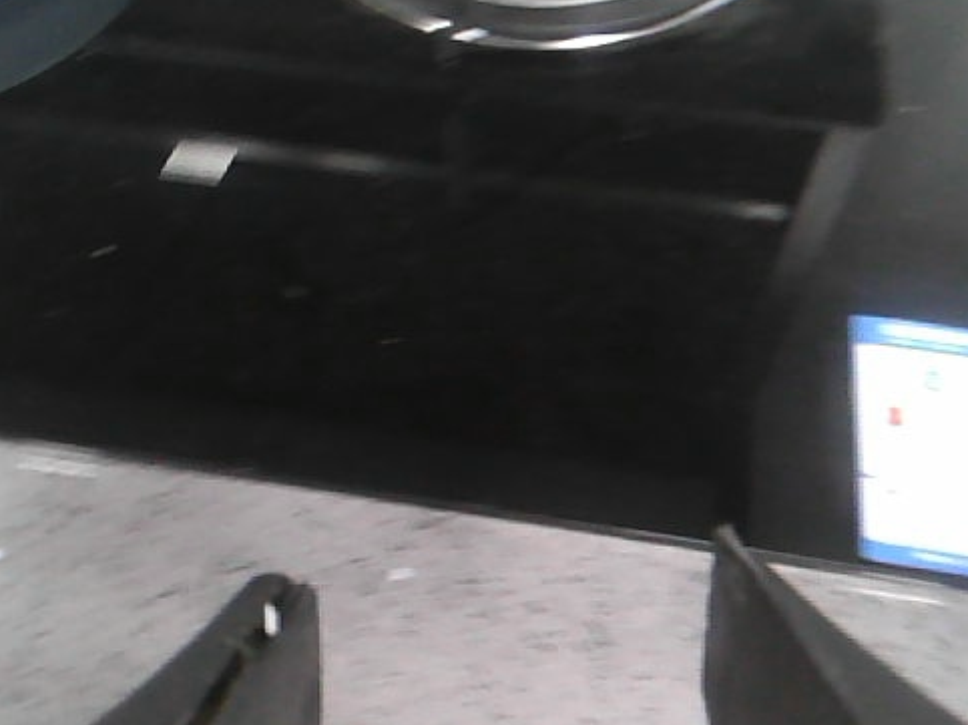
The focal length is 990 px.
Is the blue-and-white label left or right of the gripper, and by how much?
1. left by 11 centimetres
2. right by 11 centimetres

2

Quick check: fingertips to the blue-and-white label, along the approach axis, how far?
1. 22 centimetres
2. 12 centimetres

2

